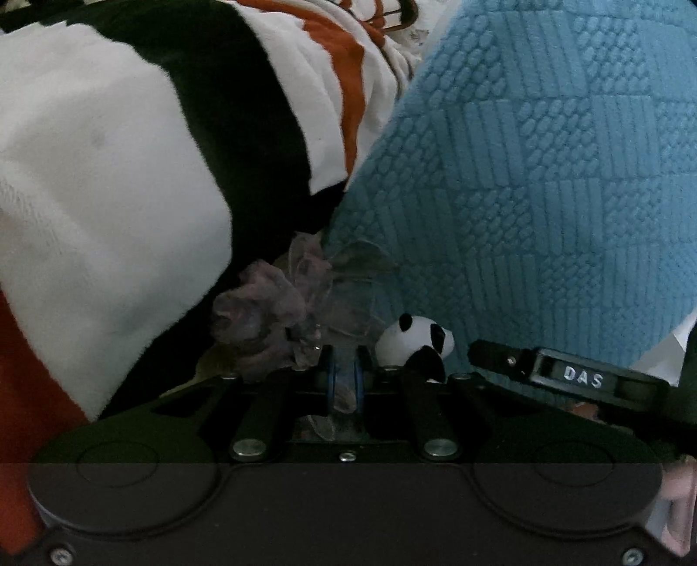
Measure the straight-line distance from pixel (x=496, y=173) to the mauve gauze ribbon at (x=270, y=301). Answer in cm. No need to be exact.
Just about 18 cm.

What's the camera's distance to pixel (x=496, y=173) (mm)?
Approximately 207 mm.

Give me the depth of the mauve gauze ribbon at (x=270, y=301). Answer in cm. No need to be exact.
About 18 cm from the camera.

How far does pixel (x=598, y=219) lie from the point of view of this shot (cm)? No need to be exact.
It's about 20 cm away.

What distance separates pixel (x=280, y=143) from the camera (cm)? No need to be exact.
Roughly 18 cm from the viewpoint.

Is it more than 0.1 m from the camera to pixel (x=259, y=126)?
Yes

